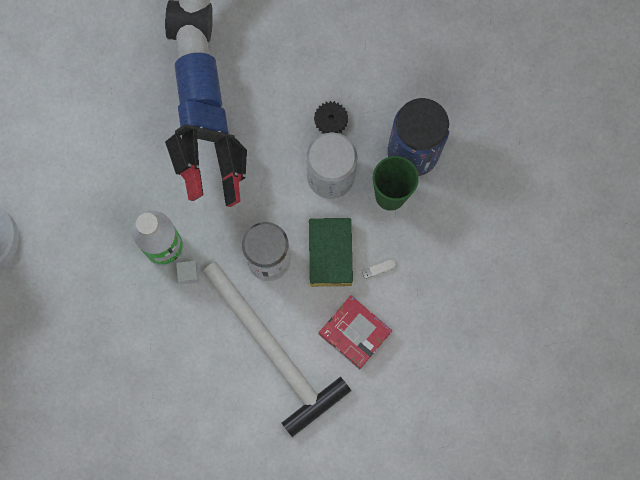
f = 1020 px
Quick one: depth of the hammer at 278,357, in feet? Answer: ~4.9 feet
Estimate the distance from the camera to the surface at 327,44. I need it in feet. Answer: ~5.3 feet
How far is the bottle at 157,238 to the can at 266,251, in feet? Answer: ~0.5 feet
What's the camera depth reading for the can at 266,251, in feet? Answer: ~4.7 feet
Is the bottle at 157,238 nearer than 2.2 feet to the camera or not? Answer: no
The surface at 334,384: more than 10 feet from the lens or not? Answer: no
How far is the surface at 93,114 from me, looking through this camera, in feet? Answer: ~5.3 feet
